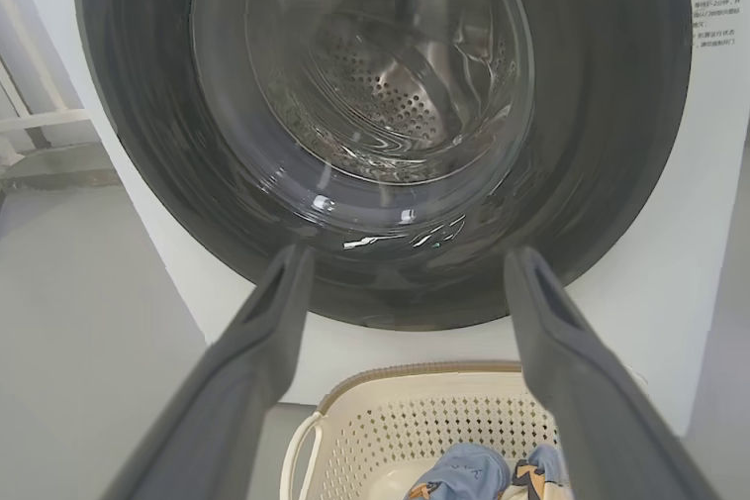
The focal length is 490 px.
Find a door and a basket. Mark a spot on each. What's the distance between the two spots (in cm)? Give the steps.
Door: pixel (613, 72), depth ≈ 31.2 cm
Basket: pixel (396, 429), depth ≈ 55.6 cm
Gap across the image ≈ 37.8 cm
Depth gap = 55.6 - 31.2 = 24.4 cm
Straight-line distance = sqrt(gap across the image^2 + depth gap^2) = sqrt(37.8^2 + 24.4^2) = 45.0 cm
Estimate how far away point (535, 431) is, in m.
0.521
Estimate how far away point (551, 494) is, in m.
0.397
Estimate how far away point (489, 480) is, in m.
0.454
